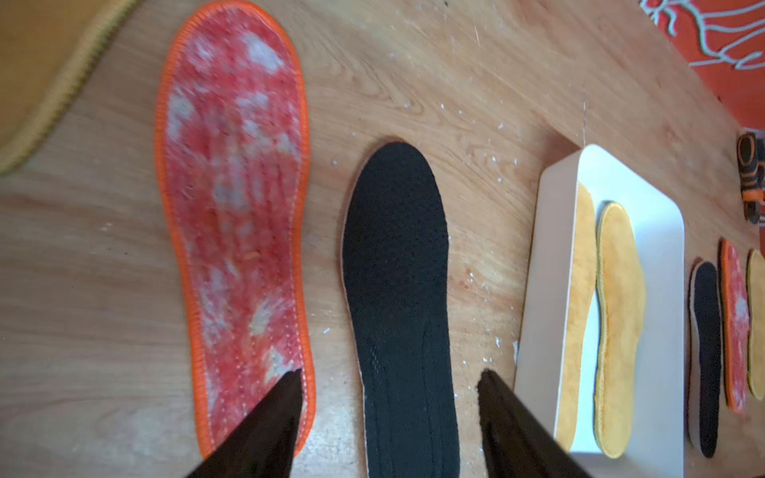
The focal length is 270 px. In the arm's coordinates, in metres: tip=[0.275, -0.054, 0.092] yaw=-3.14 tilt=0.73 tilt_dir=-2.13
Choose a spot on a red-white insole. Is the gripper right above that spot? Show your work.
Red-white insole: at (232, 214)
Where the gripper would land: (331, 333)
Gap right in the image ≈ -0.057 m
Gap up in the image ≈ 0.064 m
Image right, in the arm's axes = (cos(yaw), sin(yaw)) = (cos(-3.14), sin(-3.14)) = (-1.000, -0.002)
Image up, in the arm's axes = (-sin(yaw), cos(yaw)) = (0.002, -1.000)
Move = gap right · image right + gap up · image up = -0.057 · (-1.000, -0.002) + 0.064 · (0.002, -1.000) = (0.057, -0.064) m
Target = tip + move = (0.275, -0.054) + (0.057, -0.064) = (0.332, -0.118) m
Length of the move = √(0.057² + (-0.064)²) = 0.086 m
Lined up (within 0.02 m)? 0.086 ≥ 0.02, so no
